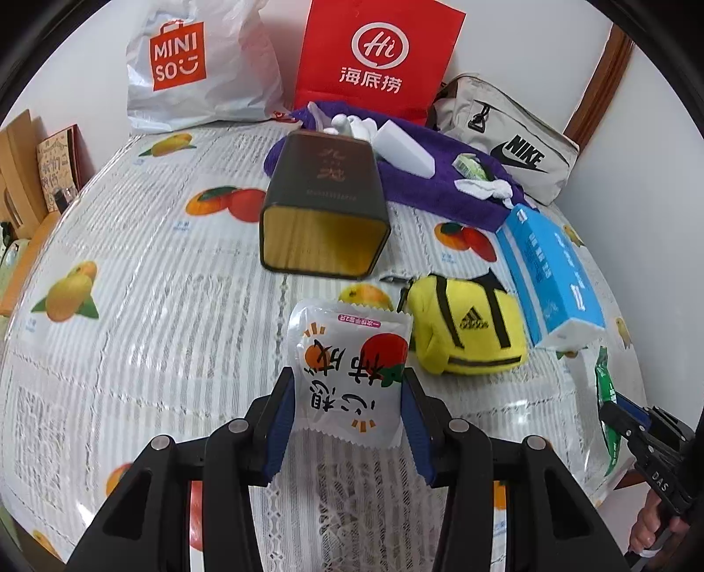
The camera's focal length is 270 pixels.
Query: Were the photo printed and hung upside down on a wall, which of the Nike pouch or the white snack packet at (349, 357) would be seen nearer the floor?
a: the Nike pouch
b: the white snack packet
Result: a
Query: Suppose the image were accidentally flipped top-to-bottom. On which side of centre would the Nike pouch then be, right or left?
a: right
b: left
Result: a
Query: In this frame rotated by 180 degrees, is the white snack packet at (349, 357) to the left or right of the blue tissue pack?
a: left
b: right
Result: b
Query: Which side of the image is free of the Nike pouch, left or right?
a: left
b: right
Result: a
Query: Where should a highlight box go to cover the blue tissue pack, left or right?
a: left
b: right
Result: b
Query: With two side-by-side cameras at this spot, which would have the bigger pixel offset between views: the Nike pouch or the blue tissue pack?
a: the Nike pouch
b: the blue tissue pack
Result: b
